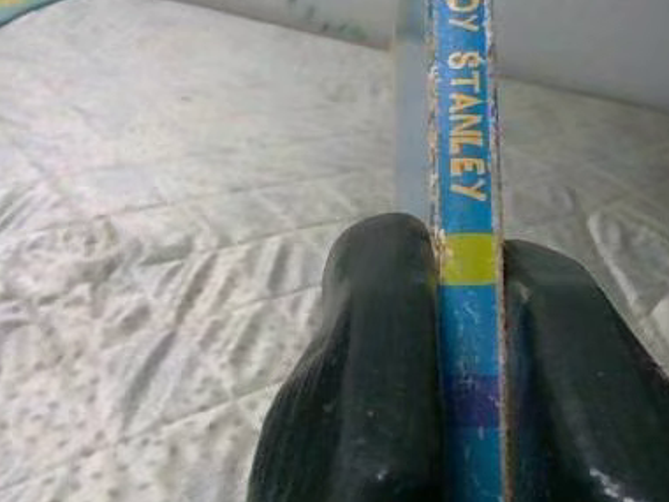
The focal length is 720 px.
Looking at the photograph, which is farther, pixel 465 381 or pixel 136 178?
pixel 136 178

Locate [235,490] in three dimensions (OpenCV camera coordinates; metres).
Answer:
(-0.067, 0.164, 0.512)

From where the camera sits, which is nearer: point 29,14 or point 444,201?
point 444,201

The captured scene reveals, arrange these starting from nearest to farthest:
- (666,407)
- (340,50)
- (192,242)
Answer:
(666,407), (192,242), (340,50)

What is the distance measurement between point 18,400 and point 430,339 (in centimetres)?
54.7

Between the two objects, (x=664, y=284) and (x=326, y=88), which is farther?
(x=326, y=88)

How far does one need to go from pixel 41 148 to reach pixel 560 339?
0.871 meters

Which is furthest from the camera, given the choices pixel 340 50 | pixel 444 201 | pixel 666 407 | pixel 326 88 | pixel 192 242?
pixel 340 50

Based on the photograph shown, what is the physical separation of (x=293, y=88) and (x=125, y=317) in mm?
586

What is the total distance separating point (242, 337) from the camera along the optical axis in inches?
25.25

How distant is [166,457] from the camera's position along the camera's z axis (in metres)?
0.528

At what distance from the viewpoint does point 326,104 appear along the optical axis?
1.100m

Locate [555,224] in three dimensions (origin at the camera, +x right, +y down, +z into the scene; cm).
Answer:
(29.0, -3.5, 91.0)

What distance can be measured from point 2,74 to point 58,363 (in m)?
0.573

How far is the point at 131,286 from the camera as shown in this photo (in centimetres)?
67.6

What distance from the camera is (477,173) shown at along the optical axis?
85 mm

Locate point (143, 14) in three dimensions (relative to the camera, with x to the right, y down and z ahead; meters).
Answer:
(-0.335, -0.420, 1.289)

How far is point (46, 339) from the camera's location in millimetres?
607

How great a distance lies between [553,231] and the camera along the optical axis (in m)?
0.892

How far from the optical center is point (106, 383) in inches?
22.70

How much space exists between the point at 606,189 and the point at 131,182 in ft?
2.156

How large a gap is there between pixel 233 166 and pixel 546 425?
0.846 m

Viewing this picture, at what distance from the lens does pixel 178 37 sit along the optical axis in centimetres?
122.8
